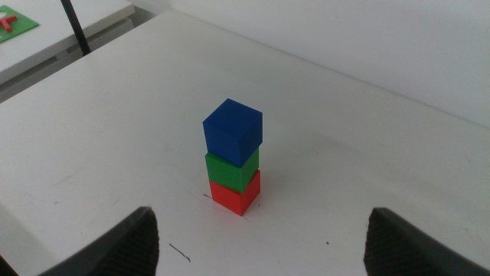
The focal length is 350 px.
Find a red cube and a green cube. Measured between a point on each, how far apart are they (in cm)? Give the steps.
Red cube: pixel (235, 194), depth: about 45.1 cm
Green cube: pixel (231, 172), depth: about 42.0 cm
Difference across the image: about 3.1 cm
Depth difference = 45.1 - 42.0 = 3.1 cm
Distance = sqrt(difference across the image^2 + depth difference^2) = sqrt(3.1^2 + 3.1^2) = 4.4 cm
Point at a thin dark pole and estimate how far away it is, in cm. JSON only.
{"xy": [77, 27], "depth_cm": 75.6}
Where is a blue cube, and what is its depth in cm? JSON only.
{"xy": [233, 133], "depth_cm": 37.5}
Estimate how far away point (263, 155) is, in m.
0.552
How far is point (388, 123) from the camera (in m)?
0.594
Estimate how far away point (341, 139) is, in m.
0.572
